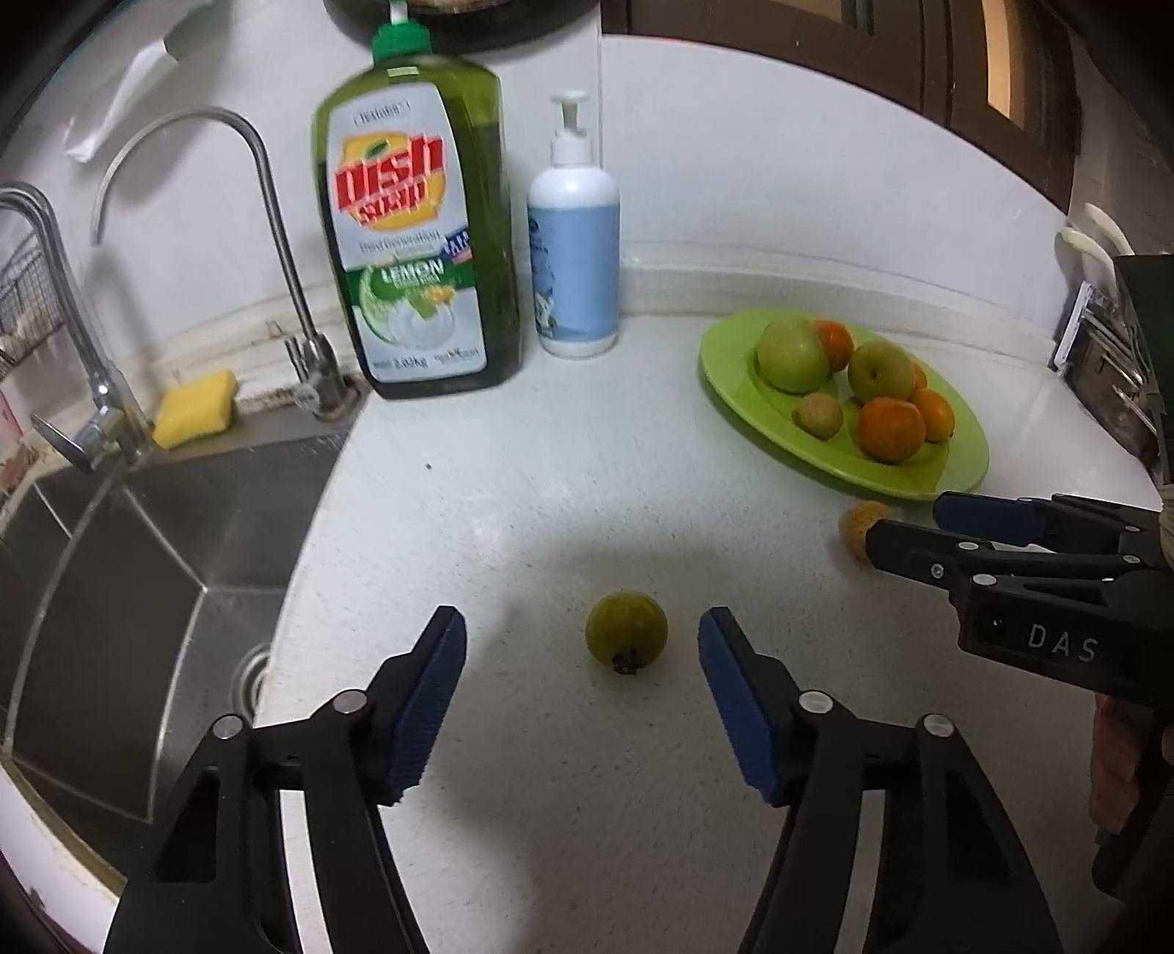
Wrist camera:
the white-blue pump bottle at (x=574, y=243) distance from viewpoint (cm): 24
the small green fruit at (x=626, y=632) aperture needed (cm): 3
camera proximity the large dish soap bottle at (x=423, y=221) vs the small green fruit at (x=626, y=632): small green fruit
